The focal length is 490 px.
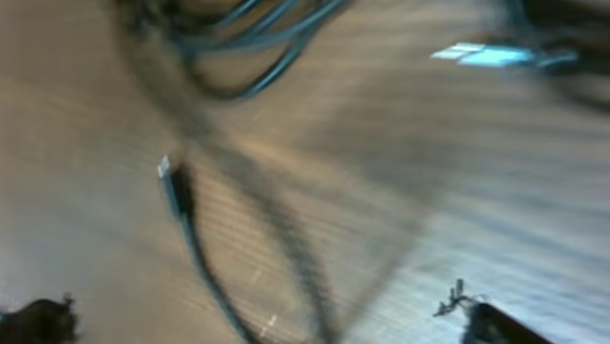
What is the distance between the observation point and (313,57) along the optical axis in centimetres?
16.9

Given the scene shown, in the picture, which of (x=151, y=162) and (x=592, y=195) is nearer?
(x=592, y=195)

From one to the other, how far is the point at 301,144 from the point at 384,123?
1.37 inches

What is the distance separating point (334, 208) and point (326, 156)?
0.021m

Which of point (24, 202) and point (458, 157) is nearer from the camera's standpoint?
point (458, 157)

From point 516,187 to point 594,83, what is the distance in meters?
0.036

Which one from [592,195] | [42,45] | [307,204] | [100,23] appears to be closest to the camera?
[592,195]

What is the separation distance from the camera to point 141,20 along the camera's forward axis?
0.204 m

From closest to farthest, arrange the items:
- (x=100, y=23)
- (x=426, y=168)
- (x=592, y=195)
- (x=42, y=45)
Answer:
(x=592, y=195) → (x=426, y=168) → (x=100, y=23) → (x=42, y=45)

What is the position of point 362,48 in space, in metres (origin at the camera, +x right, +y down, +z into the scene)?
(0.019, -0.041, 0.159)

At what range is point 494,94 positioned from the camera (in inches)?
5.67

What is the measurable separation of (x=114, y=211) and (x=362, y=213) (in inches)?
5.83

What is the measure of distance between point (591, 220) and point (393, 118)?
6.3 cm

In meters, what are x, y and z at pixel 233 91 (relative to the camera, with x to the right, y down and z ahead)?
(-0.029, -0.032, 0.192)

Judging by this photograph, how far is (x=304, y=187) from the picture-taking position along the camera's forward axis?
0.189 m

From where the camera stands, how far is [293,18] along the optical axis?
167 mm

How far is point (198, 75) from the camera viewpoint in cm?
19.8

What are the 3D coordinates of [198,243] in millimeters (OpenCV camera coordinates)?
(-51, 34, 231)

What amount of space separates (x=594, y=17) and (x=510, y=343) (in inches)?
3.53

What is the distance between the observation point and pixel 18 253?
336 millimetres

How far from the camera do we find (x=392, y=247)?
17.8cm

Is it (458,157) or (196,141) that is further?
(196,141)

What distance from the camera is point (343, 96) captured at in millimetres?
168
